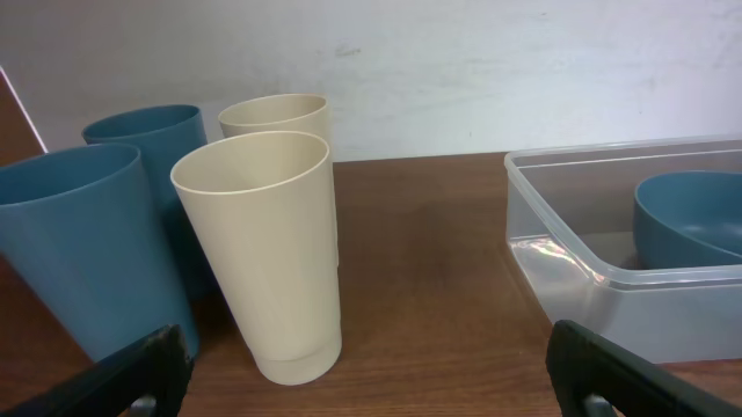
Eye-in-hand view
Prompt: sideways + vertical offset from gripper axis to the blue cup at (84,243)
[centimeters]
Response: Left: 16.2 cm / down: 3.8 cm.

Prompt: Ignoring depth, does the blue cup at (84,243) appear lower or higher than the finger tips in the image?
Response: Higher.

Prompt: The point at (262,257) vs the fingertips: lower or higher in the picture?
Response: Higher.

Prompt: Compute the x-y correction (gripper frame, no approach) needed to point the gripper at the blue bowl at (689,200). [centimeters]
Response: Right: 30.9 cm / down: 8.0 cm.

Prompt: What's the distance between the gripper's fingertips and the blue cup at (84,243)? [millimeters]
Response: 199 mm.

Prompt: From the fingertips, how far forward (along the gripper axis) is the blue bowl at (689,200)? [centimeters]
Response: 26.0 cm.

